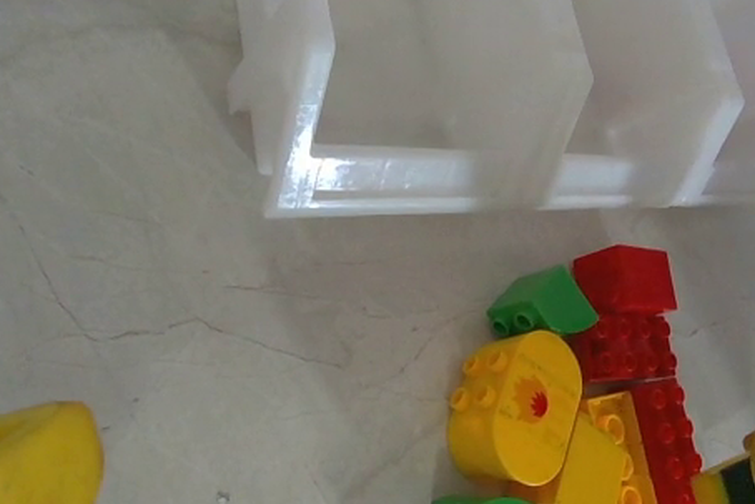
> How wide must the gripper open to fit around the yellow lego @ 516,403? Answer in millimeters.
Best guess: 53 millimeters.
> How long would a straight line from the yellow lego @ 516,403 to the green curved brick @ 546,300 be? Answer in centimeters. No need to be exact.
Roughly 5 centimeters in a straight line.
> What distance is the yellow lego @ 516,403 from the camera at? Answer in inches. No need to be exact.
10 inches, roughly.
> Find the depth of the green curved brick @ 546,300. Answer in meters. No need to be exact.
I'd estimate 0.29 meters.
